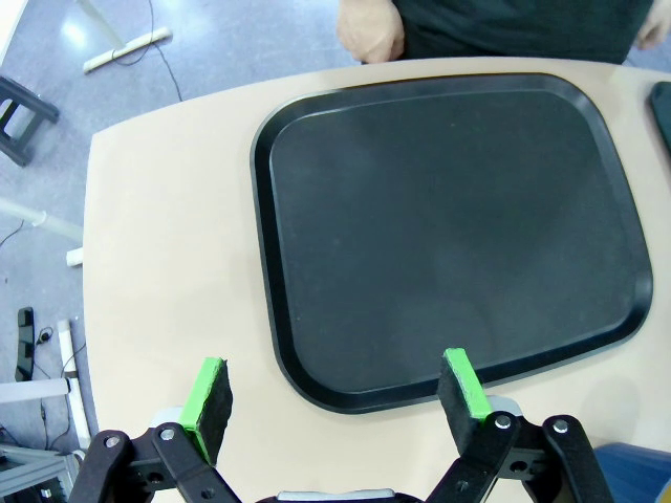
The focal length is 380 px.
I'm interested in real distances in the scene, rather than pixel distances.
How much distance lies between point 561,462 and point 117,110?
1.773m

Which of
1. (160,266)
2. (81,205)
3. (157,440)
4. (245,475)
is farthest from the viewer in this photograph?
(81,205)

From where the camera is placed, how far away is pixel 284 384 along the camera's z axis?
0.934ft

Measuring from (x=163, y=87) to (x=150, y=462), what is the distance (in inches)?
64.47

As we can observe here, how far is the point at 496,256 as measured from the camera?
0.289 meters

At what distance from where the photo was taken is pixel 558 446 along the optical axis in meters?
0.080

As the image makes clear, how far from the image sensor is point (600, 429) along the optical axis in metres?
0.258

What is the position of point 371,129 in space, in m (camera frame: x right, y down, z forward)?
(0.032, -0.112, 0.315)

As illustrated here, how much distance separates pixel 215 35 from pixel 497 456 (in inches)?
68.97

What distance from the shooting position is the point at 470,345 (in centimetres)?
27.8

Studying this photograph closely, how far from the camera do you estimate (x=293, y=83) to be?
333 mm

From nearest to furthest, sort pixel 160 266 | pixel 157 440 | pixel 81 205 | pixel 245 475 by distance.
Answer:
pixel 157 440 < pixel 245 475 < pixel 160 266 < pixel 81 205

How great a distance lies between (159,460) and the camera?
0.083 m

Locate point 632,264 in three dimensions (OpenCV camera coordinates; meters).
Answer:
(0.280, 0.005, 0.279)

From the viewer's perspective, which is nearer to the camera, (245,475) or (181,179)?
(245,475)

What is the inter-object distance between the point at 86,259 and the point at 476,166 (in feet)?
1.219

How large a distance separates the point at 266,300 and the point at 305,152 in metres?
0.129

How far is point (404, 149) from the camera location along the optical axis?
0.310 meters

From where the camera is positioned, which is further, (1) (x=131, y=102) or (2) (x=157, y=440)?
(1) (x=131, y=102)

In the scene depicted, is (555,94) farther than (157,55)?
No

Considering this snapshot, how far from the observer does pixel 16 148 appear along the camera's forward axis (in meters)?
1.277

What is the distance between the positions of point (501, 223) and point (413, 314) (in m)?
0.107

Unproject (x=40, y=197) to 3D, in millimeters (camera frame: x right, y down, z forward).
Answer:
(-1337, -279, 1333)
